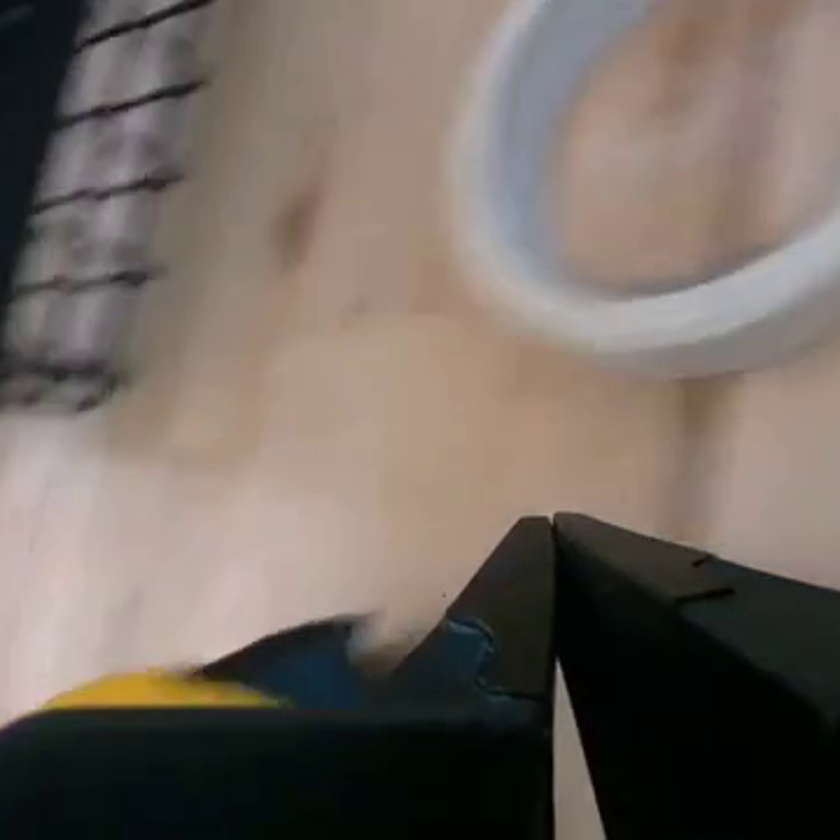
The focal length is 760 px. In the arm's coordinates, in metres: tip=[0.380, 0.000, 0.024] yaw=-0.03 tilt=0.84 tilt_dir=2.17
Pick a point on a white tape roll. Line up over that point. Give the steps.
White tape roll: at (740, 187)
Where the gripper would land: (649, 579)
Gap right in the image: about 0.024 m
Gap up in the image: about 0.071 m
Image right, in the arm's axes = (cos(yaw), sin(yaw)) = (cos(-0.03), sin(-0.03)) = (1.000, -0.030)
Image up, in the arm's axes = (-sin(yaw), cos(yaw)) = (0.030, 1.000)
Move = gap right * image right + gap up * image up = 0.024 * (1.000, -0.030) + 0.071 * (0.030, 1.000) = (0.026, 0.070) m
New position = tip + move = (0.380, 0.000) + (0.026, 0.070) = (0.406, 0.070) m
Length of the move = sqrt(0.026^2 + 0.070^2) = 0.075 m
Lined up before moving (within 0.02 m)? 0.075 >= 0.02, so no
